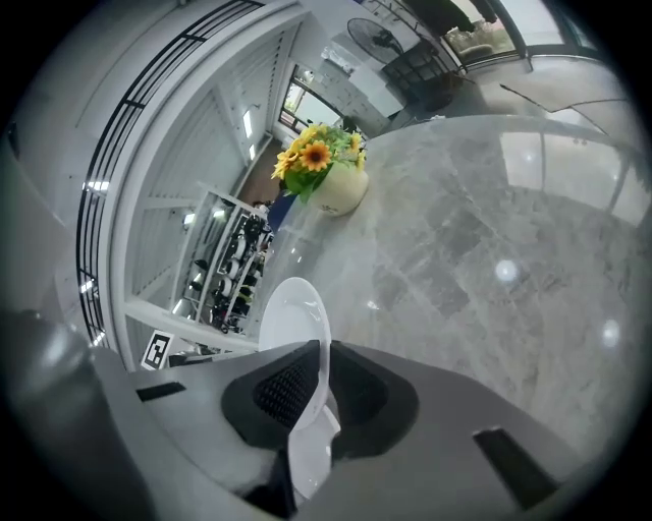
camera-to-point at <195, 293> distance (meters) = 2.1
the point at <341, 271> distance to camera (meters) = 0.2
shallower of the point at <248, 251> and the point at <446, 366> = point at <446, 366>
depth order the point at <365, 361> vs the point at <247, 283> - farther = point at <247, 283>
